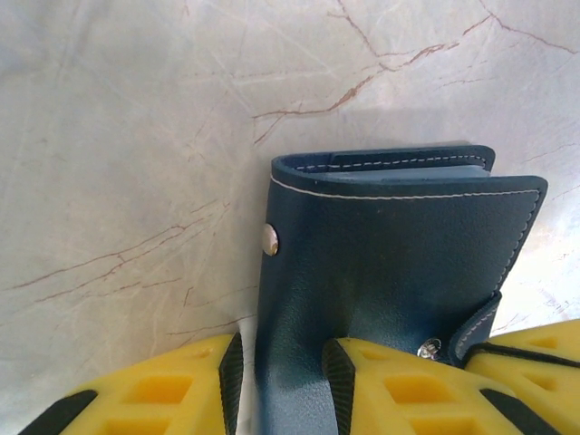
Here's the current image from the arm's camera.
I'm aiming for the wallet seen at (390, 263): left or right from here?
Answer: right
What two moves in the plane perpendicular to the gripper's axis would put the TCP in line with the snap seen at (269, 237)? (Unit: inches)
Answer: left: 0.2; up: 1.4
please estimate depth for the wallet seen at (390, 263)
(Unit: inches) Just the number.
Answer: 3.2
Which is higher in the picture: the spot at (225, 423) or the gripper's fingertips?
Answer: the gripper's fingertips
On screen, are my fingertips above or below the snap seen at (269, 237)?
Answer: below
